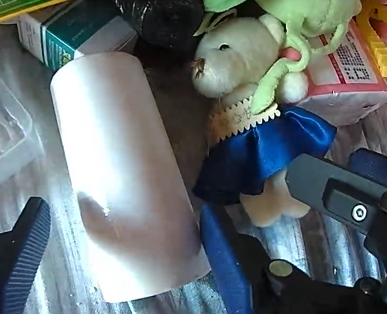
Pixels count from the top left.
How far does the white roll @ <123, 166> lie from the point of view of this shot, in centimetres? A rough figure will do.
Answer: 11
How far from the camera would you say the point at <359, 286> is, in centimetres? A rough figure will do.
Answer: 8
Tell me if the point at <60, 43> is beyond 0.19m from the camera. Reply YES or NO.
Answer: NO
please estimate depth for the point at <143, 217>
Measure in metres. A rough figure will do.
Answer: 0.11
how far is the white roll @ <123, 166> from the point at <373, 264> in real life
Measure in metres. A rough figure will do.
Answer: 0.18
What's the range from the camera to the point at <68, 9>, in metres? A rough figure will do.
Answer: 0.13
